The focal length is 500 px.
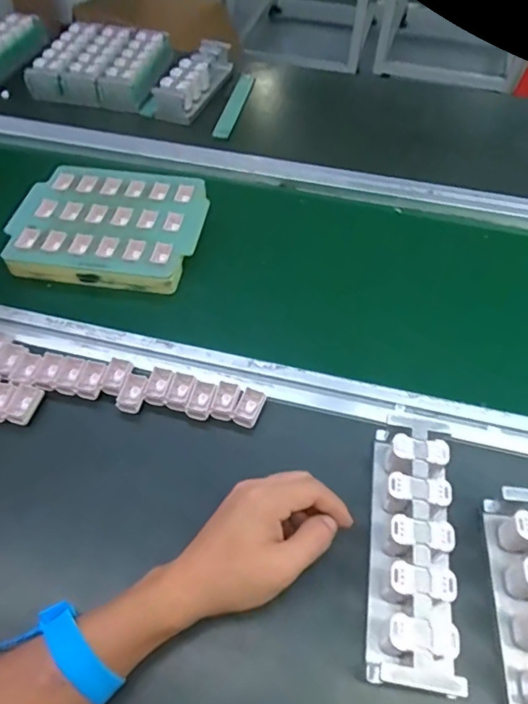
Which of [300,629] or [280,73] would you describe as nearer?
[300,629]

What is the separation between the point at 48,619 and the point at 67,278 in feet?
1.256

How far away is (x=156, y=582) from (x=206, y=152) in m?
0.568

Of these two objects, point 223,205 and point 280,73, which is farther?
point 280,73

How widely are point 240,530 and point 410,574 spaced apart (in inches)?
4.80

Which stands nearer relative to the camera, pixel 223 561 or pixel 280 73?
pixel 223 561

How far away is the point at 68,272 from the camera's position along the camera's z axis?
57.7cm

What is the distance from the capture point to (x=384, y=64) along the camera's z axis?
7.459 feet

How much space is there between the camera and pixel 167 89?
0.749 m

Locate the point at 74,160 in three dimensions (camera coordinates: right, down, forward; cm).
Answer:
(-24.8, -25.0, 64.8)

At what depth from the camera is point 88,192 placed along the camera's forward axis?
0.631 meters

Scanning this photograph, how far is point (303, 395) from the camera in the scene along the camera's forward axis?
1.555ft

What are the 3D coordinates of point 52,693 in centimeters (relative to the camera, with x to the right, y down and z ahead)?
(-12.6, 20.4, 29.6)

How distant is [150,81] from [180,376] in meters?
0.592

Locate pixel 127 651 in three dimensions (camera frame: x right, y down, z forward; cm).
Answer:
(-8.8, 19.4, 32.1)

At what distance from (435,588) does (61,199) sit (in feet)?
1.950

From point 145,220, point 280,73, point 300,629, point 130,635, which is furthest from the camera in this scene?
point 280,73

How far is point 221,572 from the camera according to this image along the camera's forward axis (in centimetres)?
32.6

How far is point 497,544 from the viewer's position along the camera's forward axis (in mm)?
389

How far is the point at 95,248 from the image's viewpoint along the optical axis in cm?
56.7

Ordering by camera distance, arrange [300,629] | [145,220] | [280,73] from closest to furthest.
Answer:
[300,629]
[145,220]
[280,73]

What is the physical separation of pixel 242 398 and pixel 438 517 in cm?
19.4

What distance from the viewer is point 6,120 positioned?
0.752m
